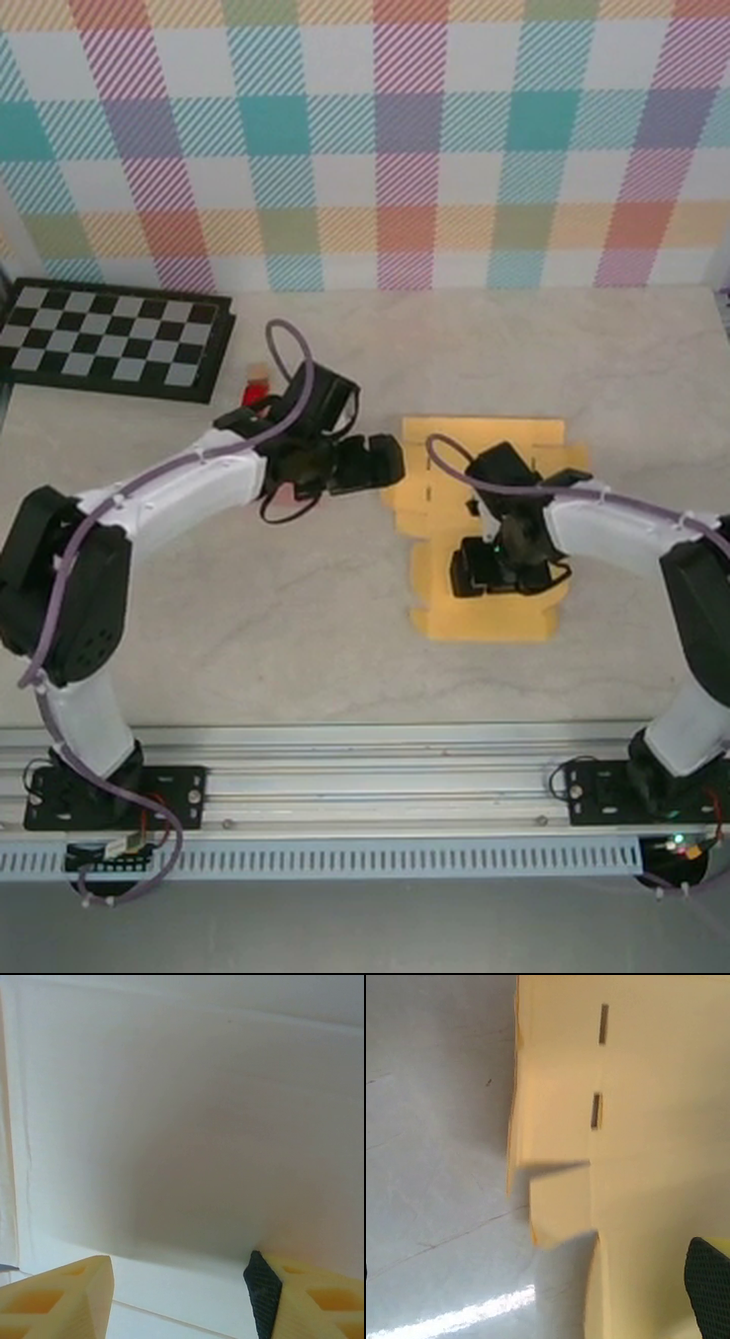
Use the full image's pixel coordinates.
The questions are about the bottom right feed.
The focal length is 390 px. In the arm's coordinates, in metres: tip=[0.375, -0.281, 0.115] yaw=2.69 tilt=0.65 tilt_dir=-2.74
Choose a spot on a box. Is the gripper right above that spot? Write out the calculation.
Box: at (684, 1100)
Going straight down, the gripper lands at: (430, 1192)
Error right in the picture: about 0.153 m
Error up in the picture: about 0.043 m
Picture right, in the arm's axes = (cos(yaw), sin(yaw)) = (cos(2.69), sin(2.69)) = (-0.900, 0.436)
Picture up, in the arm's axes = (-sin(yaw), cos(yaw)) = (-0.436, -0.900)
Move = error right * picture right + error up * picture up = 0.153 * (-0.900, 0.436) + 0.043 * (-0.436, -0.900) = (-0.156, 0.028) m
New position = tip + move = (0.375, -0.281) + (-0.156, 0.028) = (0.219, -0.253) m
Distance to move = sqrt((-0.156)^2 + 0.028^2) = 0.158 m
Lined up (within 0.02 m)? 0.158 >= 0.02, so no
